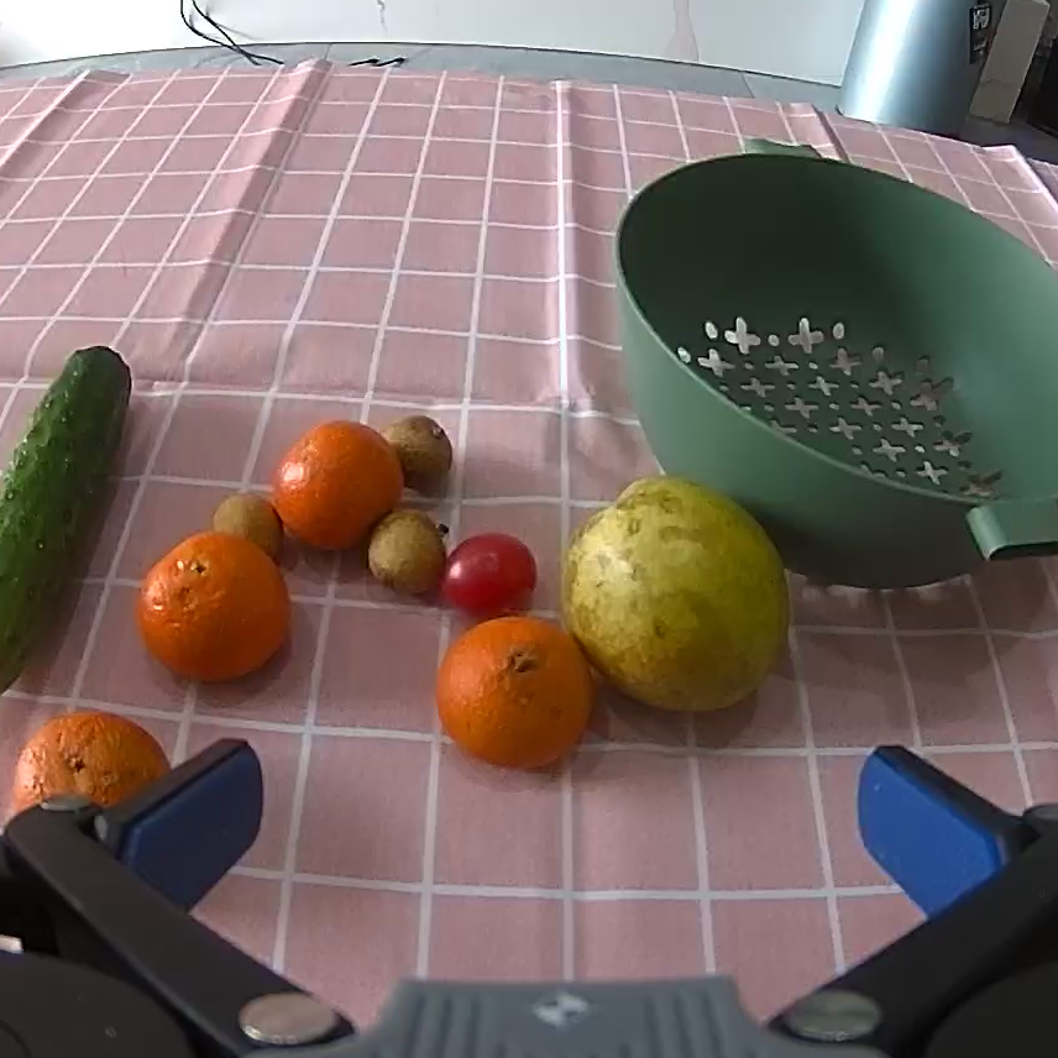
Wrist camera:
At a constant speed, which of the large yellow-green pomelo-like fruit at <676, 593> or the green colander would the camera reach later if heading straight for it? Answer: the green colander
With scissors working up from the picture's bottom, which of the large yellow-green pomelo-like fruit at <676, 593> or the green colander do they reach first? Answer: the large yellow-green pomelo-like fruit
To bring the large yellow-green pomelo-like fruit at <676, 593> toward the green colander, should the gripper drag it rightward in the image? Answer: yes
If the green colander were put where the large yellow-green pomelo-like fruit at <676, 593> is and the large yellow-green pomelo-like fruit at <676, 593> where the green colander is, would the large yellow-green pomelo-like fruit at <676, 593> be moving toward the camera? Answer: no
In the horizontal range covered by the green colander and the large yellow-green pomelo-like fruit at <676, 593>, is the large yellow-green pomelo-like fruit at <676, 593> at the left or right end? Answer: left
